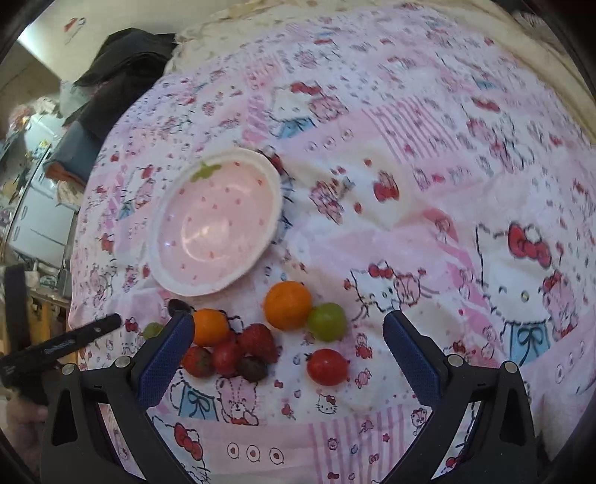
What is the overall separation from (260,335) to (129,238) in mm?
287

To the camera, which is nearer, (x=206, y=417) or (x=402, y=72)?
(x=206, y=417)

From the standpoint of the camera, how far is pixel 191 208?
11.89 inches

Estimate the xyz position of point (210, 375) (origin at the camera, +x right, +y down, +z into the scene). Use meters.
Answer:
(-0.077, 0.125, 0.192)

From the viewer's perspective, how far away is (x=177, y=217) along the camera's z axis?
299 millimetres

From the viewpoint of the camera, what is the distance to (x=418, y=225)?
0.186 m

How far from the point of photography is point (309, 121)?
26.3cm

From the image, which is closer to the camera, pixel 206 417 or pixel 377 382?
pixel 377 382

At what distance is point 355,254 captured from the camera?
201 millimetres

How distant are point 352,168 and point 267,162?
9.8cm

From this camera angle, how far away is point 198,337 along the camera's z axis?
0.197 meters

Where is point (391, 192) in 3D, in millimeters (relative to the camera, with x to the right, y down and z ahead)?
(98, -53, 200)

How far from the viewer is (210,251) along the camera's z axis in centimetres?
26.8

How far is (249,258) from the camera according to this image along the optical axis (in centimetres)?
22.3

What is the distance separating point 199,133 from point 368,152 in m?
0.298

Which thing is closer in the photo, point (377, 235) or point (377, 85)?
point (377, 235)

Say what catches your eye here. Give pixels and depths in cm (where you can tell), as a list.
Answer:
- pink strawberry-print plate [268, 174]: 25.6 cm
- bedspread [447, 185]: 17.3 cm
- cream blanket [334, 8]

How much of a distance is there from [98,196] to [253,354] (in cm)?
47.5
